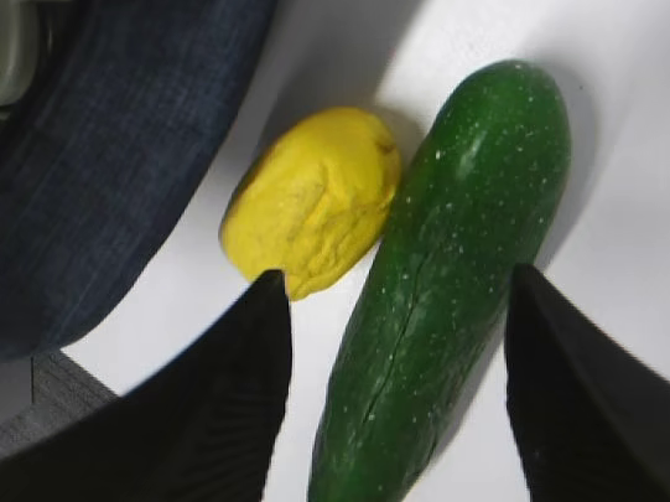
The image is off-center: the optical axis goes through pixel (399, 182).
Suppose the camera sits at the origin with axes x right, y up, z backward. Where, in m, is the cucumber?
(0.018, -0.025, -0.177)
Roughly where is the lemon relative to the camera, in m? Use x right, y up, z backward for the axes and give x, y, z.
(-0.025, -0.005, -0.185)
